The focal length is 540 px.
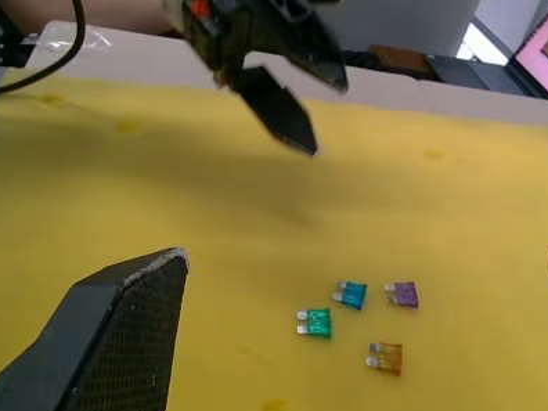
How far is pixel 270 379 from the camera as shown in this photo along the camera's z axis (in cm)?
26.5

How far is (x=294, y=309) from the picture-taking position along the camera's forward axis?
0.301 metres

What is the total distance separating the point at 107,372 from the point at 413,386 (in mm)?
237

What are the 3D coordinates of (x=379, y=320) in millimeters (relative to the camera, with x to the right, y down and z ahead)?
(61, 66, 305)

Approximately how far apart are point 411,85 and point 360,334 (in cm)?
39.4

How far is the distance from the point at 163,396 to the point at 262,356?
0.620 feet

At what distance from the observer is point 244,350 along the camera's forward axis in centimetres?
27.5

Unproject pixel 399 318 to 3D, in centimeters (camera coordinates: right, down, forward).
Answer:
(7.2, 6.5, 30.7)

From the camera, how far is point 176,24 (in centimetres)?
32.5

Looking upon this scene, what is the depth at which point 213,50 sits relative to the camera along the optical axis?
0.316 m

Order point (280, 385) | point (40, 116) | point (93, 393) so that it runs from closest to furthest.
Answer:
point (93, 393)
point (280, 385)
point (40, 116)

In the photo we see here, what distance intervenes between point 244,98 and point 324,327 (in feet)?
0.500

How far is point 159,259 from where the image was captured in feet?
0.306

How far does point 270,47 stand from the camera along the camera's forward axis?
11.77 inches

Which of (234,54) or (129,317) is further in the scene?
(234,54)

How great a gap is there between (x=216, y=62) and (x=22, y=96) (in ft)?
0.545

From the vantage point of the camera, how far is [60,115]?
0.400 metres

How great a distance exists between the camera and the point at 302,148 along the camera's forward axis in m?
0.347

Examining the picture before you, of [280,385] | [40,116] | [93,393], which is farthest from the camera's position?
[40,116]

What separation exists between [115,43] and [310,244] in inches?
11.83

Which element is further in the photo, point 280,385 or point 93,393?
point 280,385

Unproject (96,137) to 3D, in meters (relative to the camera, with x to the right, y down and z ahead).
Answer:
(-0.120, -0.046, 0.388)
